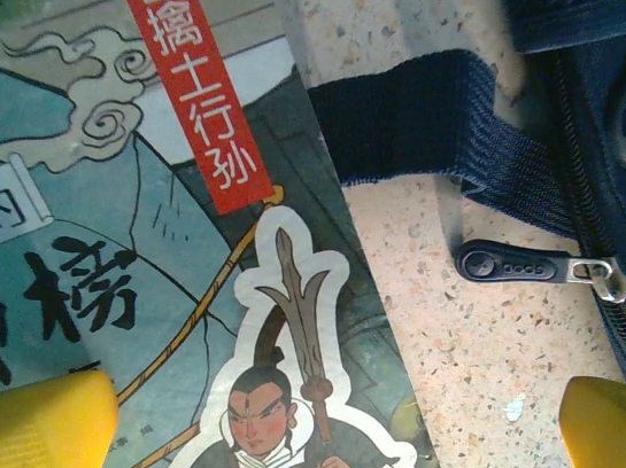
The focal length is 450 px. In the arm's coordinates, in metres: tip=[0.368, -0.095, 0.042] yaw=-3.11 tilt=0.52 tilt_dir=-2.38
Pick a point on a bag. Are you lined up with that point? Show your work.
Bag: pixel (604, 30)
Where the gripper would land: (313, 373)
Error right in the picture ≈ 0.064 m
Error up in the picture ≈ 0.079 m
Picture right, in the arm's axes = (cos(yaw), sin(yaw)) = (cos(-3.11), sin(-3.11)) = (-1.000, -0.032)
Picture up, in the arm's axes = (-sin(yaw), cos(yaw)) = (0.032, -1.000)
Move = error right × picture right + error up × picture up = 0.064 × (-1.000, -0.032) + 0.079 × (0.032, -1.000) = (-0.061, -0.081) m
Goal = tip + move = (0.368, -0.095) + (-0.061, -0.081) = (0.307, -0.176) m
Distance to move = √((-0.061)² + (-0.081)²) = 0.101 m
Lined up (within 0.02 m)? 0.101 ≥ 0.02, so no
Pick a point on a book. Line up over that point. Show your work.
Book: pixel (161, 241)
Where the gripper would land: (313, 373)
Error right in the picture ≈ -0.032 m
Error up in the picture ≈ 0.033 m
Picture right, in the arm's axes = (cos(yaw), sin(yaw)) = (cos(-3.11), sin(-3.11)) = (-1.000, -0.032)
Picture up, in the arm's axes = (-sin(yaw), cos(yaw)) = (0.032, -1.000)
Move = error right × picture right + error up × picture up = -0.032 × (-1.000, -0.032) + 0.033 × (0.032, -1.000) = (0.033, -0.032) m
Goal = tip + move = (0.368, -0.095) + (0.033, -0.032) = (0.401, -0.127) m
Distance to move = √(0.033² + (-0.032)²) = 0.046 m
Lined up before the move (within 0.02 m)? 0.046 ≥ 0.02, so no
